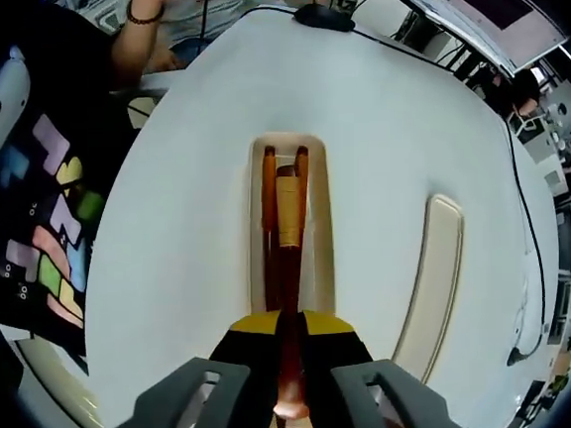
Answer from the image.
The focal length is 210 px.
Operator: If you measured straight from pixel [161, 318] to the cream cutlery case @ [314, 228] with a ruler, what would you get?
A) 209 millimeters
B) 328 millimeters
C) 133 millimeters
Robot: C
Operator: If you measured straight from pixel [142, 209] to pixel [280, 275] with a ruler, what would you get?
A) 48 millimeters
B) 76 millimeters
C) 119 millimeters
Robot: C
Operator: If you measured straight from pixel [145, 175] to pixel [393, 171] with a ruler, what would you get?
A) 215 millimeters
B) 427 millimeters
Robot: A
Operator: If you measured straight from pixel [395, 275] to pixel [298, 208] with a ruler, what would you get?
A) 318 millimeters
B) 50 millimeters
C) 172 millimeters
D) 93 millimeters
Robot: D
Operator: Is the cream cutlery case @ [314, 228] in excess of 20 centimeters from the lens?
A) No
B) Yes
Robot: A
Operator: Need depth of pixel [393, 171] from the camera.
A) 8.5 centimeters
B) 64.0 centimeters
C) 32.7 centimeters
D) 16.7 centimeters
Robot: D
